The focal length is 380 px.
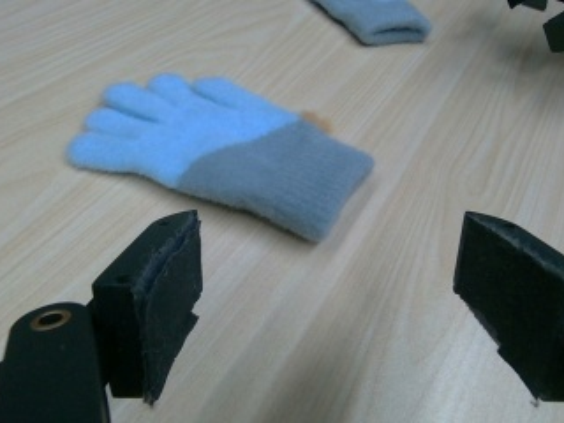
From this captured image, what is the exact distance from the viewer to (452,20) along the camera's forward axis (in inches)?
11.96

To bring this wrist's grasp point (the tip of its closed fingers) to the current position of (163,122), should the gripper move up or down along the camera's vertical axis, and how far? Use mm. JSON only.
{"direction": "up", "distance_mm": 50}

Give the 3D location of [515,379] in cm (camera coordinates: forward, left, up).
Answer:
(13.2, -8.3, -6.0)

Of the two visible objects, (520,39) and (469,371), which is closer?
(469,371)

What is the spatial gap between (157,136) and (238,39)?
0.372ft

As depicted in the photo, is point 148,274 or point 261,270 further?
point 261,270

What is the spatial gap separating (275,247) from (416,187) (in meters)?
0.079

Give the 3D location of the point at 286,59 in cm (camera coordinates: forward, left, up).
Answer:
(24.5, -0.3, 9.8)

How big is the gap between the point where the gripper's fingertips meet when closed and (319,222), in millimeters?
39

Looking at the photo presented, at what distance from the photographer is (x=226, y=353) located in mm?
130

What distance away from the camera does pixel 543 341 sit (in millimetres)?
70

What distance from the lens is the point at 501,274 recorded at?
81mm

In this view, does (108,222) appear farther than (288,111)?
No

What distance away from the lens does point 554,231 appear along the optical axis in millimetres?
176

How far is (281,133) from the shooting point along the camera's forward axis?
182mm

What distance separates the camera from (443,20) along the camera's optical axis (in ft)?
0.992

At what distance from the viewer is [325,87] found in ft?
0.754

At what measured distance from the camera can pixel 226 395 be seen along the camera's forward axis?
12.2 cm

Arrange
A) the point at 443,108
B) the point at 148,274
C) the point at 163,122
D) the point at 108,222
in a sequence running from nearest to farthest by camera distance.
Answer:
the point at 148,274 < the point at 108,222 < the point at 163,122 < the point at 443,108

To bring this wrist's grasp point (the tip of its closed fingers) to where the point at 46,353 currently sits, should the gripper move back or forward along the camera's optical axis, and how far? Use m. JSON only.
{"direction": "back", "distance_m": 0.055}

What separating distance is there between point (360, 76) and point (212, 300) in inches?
6.76

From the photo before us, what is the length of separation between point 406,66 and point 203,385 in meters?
0.229

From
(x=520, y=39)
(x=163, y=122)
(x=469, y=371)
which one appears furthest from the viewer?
(x=520, y=39)

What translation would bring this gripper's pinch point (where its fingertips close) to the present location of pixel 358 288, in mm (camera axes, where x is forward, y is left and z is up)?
(36, -16, -23)

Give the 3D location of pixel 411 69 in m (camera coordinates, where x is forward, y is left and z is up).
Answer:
(0.251, -0.086, 0.095)

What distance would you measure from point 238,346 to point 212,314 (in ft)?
0.049

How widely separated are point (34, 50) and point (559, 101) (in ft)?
1.079
